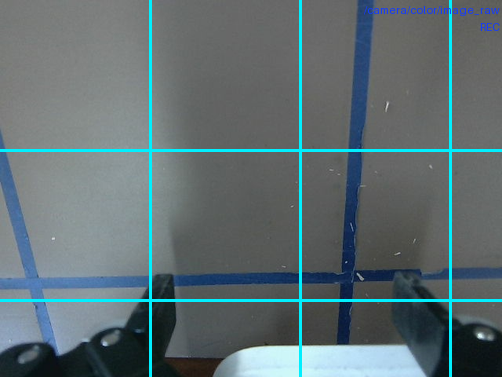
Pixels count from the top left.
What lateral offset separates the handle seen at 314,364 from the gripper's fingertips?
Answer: 9mm right.
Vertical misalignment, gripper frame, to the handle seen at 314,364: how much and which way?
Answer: 14mm down.
